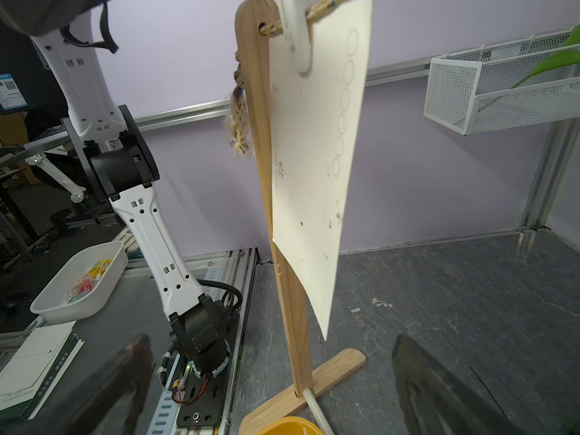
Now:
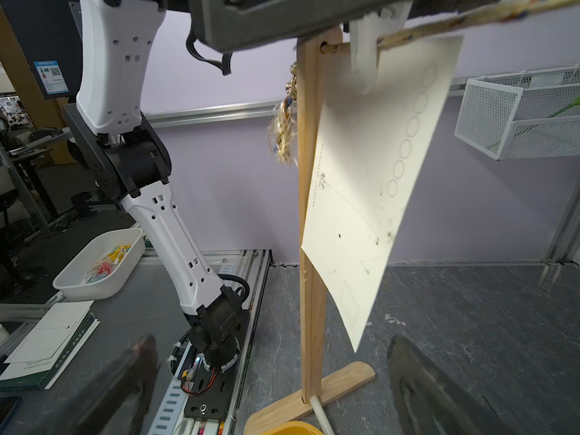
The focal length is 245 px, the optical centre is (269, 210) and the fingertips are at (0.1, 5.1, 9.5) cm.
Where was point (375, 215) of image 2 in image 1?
[326, 198]
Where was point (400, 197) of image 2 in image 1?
[342, 175]
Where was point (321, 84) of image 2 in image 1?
[265, 68]
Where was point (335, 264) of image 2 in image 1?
[302, 253]
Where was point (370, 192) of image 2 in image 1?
[320, 174]
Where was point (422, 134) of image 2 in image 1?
[353, 106]
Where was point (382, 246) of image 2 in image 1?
[334, 229]
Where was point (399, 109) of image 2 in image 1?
[333, 82]
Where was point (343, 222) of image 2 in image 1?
[303, 209]
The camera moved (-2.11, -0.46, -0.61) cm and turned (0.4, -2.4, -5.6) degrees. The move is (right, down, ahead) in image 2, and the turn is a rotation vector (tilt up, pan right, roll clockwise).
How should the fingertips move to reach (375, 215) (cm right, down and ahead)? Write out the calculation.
Match in image 1: (326, 198)
Lens distortion: small
With the camera's turn undone = (326, 198) rotated by (-0.4, 2.4, 5.6) degrees = (338, 206)
Parallax in x = 338 - 375 = -37 px
Pixels from centre = 338 - 269 = 69 px
Depth = (focal length * move right - pixels from centre * move ahead) / parallax = (245 * (-2.11) - 69 * (-0.61)) / (-37) = (-516.95 - (-42.09)) / (-37) = -474.86 / (-37) = 12.8 cm
Right of the camera = (x - centre x) * depth / focal length = (375 - 269) * 12.8 / 245 = 5.5 cm
Down from the camera = (y - centre y) * depth / focal length = (215 - 210) * 12.8 / 245 = 0.3 cm
From the fingertips = (right, down, depth) - fingertips = (5.5, 0.3, 12.8) - (0.1, 5.1, 9.5) = (5.4, -4.8, 3.3) cm
Between the fingers? no
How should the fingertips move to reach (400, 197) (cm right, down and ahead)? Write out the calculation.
Match in image 1: (342, 175)
Lens distortion: small
With the camera's turn undone = (342, 175) rotated by (-0.4, 2.4, 5.6) degrees = (356, 184)
Parallax in x = 356 - 400 = -44 px
Pixels from centre = 356 - 269 = 87 px
Depth = (focal length * move right - pixels from centre * move ahead) / parallax = (245 * (-2.11) - 87 * (-0.61)) / (-44) = (-516.95 - (-53.07)) / (-44) = -463.88 / (-44) = 10.5 cm
Right of the camera = (x - centre x) * depth / focal length = (400 - 269) * 10.5 / 245 = 5.6 cm
Down from the camera = (y - centre y) * depth / focal length = (197 - 210) * 10.5 / 245 = -0.6 cm
From the fingertips = (right, down, depth) - fingertips = (5.6, -0.6, 10.5) - (0.1, 5.1, 9.5) = (5.5, -5.7, 1.0) cm
Between the fingers? no
